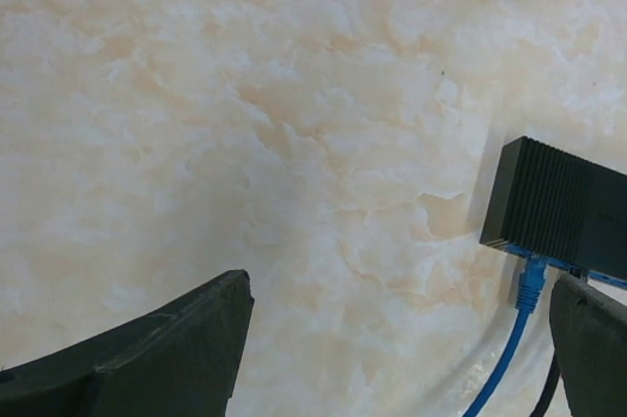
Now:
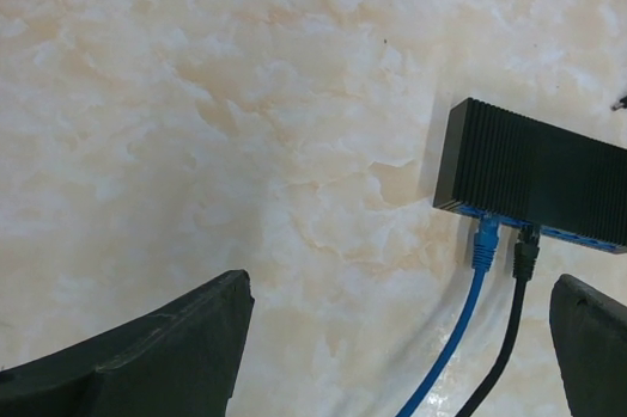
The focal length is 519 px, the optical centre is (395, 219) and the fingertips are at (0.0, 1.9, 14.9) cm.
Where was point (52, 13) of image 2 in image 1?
[128, 33]
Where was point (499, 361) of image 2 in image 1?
[540, 405]
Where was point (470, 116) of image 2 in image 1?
[524, 153]
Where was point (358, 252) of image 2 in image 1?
[401, 282]
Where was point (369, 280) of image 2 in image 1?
[409, 311]
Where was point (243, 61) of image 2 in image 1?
[302, 86]
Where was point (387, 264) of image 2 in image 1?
[428, 296]
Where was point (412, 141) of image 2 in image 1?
[463, 174]
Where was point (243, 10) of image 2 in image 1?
[306, 36]
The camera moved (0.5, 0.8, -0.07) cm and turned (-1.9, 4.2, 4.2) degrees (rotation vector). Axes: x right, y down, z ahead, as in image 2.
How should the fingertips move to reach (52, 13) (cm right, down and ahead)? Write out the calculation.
Same point in image 1: (128, 33)
Lens distortion: small
Without the rotation = (128, 33) rotated by (1.9, -4.2, -4.2) degrees = (60, 28)
Parallax in y = 28 - 13 = 15 px
Pixels from centre = 28 - 219 = -191 px
Depth = (focal length * move down - pixels from centre * move ahead) / parallax = (519 * 0.8 - (-191) * (-0.07)) / 15 = (415.2 - 13.37) / 15 = 401.83 / 15 = 26.8 cm
Right of the camera ≈ -18.0 cm
Down from the camera ≈ -10.8 cm
From the fingertips = (right, down, depth) - fingertips = (-18.0, -10.8, 26.8) - (0.0, 1.9, 14.9) = (-18.0, -12.7, 11.9) cm
Between the fingers? no
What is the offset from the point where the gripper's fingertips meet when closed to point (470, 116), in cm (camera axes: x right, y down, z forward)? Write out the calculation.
Same point in image 1: (524, 153)
Lens distortion: small
Without the rotation = (524, 153) rotated by (1.9, -4.2, -4.2) degrees = (479, 129)
Parallax in y = 129 - 116 = 13 px
Pixels from centre = 129 - 219 = -90 px
Depth = (focal length * move down - pixels from centre * move ahead) / parallax = (519 * 0.8 - (-90) * (-0.07)) / 13 = (415.2 - 6.3) / 13 = 408.9 / 13 = 31.5 cm
Right of the camera = (x - centre x) * depth / focal length = (470 - 395) * 31.5 / 519 = 4.6 cm
Down from the camera = (y - centre y) * depth / focal length = (116 - 219) * 31.5 / 519 = -6.3 cm
From the fingertips = (right, down, depth) - fingertips = (4.6, -6.3, 31.5) - (0.0, 1.9, 14.9) = (4.6, -8.2, 16.6) cm
Between the fingers? no
